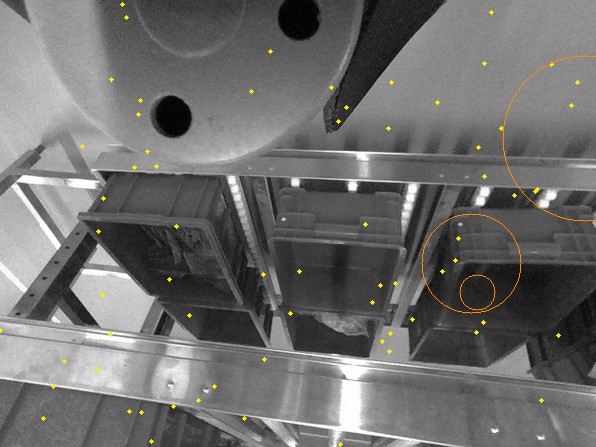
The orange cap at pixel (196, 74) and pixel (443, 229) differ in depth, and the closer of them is the orange cap at pixel (196, 74).
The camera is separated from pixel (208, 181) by 98.9 cm.
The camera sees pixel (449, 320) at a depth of 117.9 cm.
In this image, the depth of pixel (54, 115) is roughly 124.8 cm.
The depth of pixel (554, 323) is 106.0 cm.
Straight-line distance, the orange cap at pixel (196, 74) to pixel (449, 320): 127.9 cm.
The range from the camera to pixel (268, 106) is 7.1 cm.
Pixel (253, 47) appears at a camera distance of 6.8 cm.
